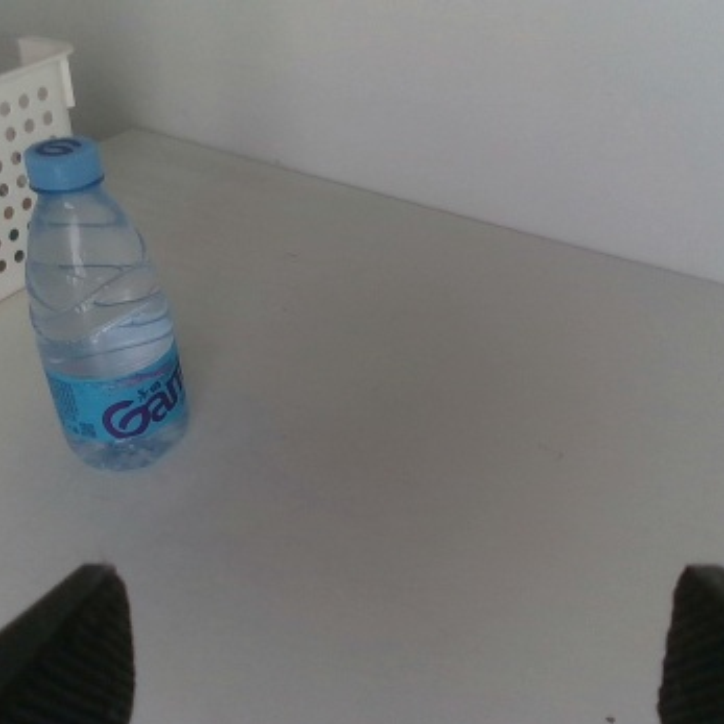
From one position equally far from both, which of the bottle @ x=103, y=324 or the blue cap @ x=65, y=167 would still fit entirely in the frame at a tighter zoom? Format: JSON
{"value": "the blue cap"}
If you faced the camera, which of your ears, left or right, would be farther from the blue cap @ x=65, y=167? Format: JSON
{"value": "left"}
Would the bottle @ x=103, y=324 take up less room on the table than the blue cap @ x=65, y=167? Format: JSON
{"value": "no"}
